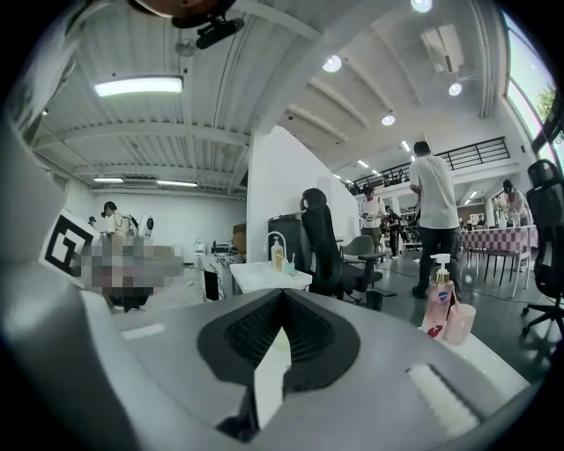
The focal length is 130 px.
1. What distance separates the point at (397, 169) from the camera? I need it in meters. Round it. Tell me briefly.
The range from the camera to the point at (397, 169) is 4.30 m.
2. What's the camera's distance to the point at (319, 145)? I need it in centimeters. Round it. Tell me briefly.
The camera is separated from the point at (319, 145) by 612 cm.
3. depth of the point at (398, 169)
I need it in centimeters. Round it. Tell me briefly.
Measured from the camera, the point at (398, 169) is 426 cm away.
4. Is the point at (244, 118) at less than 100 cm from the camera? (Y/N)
N
